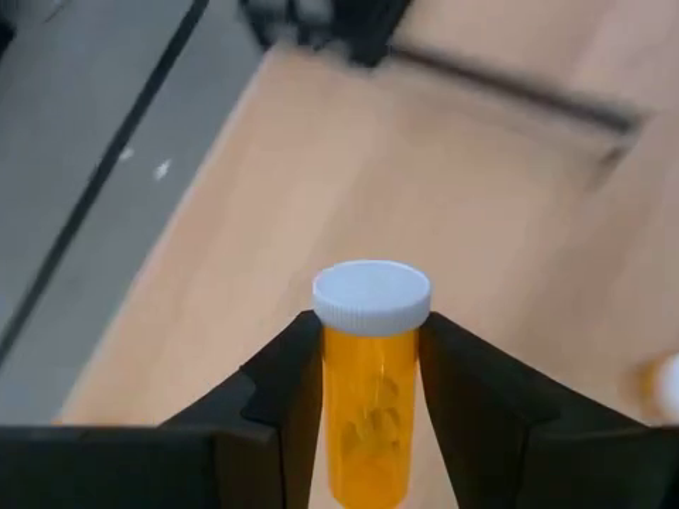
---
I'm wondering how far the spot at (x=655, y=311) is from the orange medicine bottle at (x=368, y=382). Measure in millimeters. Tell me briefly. Best guess: 308 mm.
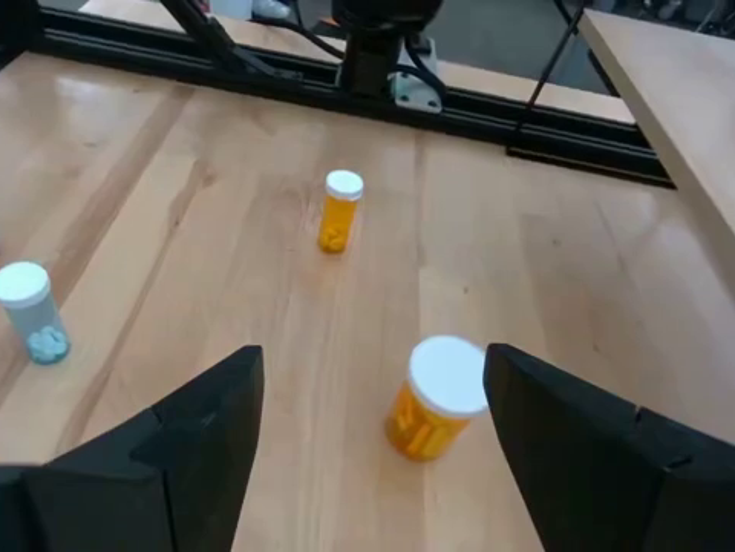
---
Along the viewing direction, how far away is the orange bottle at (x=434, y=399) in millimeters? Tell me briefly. Estimated at 239 mm.
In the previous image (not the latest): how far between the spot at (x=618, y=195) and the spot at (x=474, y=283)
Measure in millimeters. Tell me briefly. Estimated: 204 mm.
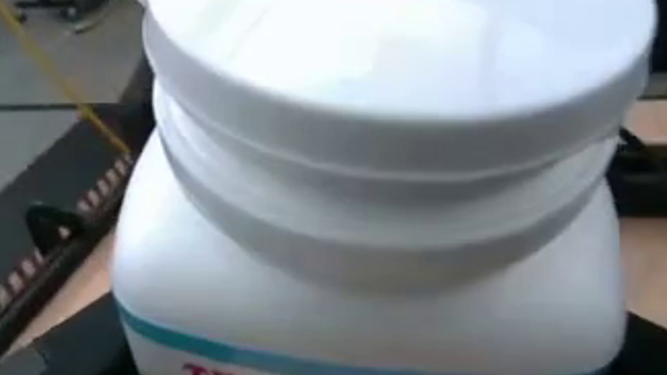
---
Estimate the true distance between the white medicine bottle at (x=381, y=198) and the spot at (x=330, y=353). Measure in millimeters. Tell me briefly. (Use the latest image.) Somewhere around 17 mm.
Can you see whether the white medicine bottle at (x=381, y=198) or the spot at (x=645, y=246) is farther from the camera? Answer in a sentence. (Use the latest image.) The spot at (x=645, y=246) sits farther back.
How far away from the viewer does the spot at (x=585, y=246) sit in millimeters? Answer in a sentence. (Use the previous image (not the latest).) The spot at (x=585, y=246) sits about 455 mm away.
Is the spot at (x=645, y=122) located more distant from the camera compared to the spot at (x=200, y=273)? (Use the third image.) yes
